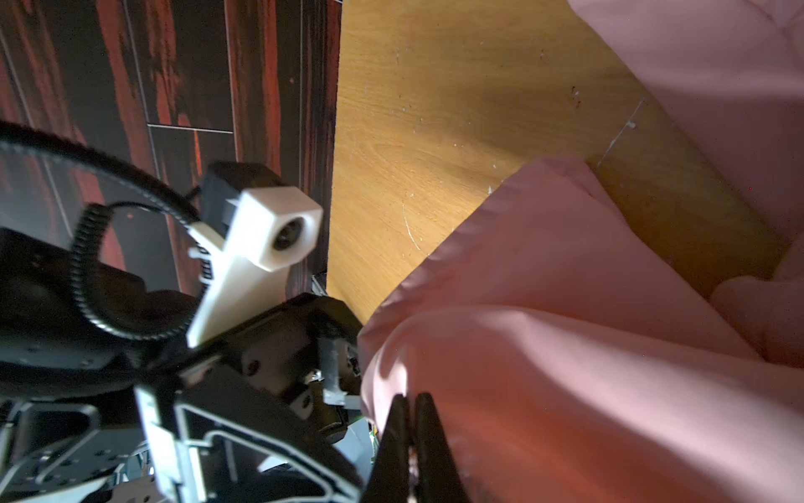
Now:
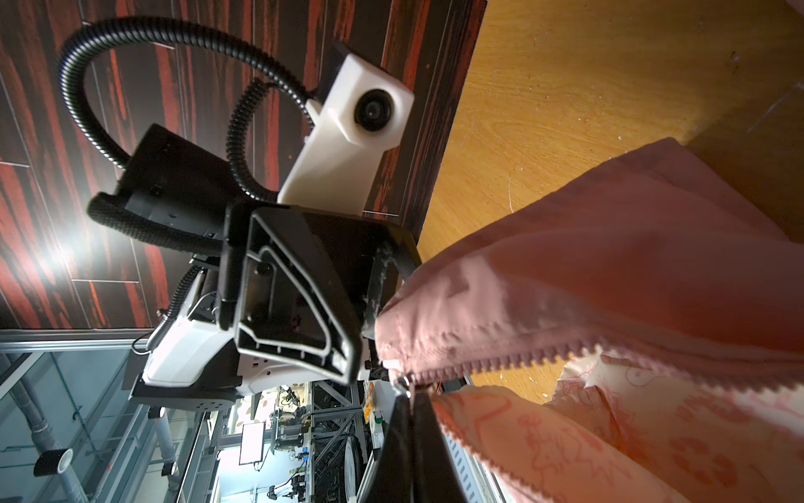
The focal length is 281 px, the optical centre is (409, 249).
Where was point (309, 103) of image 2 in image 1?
moved
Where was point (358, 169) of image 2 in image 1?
moved
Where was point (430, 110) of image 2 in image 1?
[306, 127]
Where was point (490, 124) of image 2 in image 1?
[373, 145]
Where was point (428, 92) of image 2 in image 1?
[299, 110]
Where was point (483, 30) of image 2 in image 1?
[344, 40]
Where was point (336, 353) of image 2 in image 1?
moved
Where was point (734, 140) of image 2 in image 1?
[589, 173]
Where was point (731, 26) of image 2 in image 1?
[567, 61]
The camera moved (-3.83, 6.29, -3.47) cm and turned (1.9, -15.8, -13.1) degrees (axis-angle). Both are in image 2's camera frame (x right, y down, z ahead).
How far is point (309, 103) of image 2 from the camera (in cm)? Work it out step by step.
Same point in image 1: it moved, so can't triangulate
Estimated depth ≈ 14.5 cm
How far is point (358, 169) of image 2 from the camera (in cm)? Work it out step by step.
Same point in image 1: it moved, so can't triangulate
Estimated depth ≈ 15.9 cm
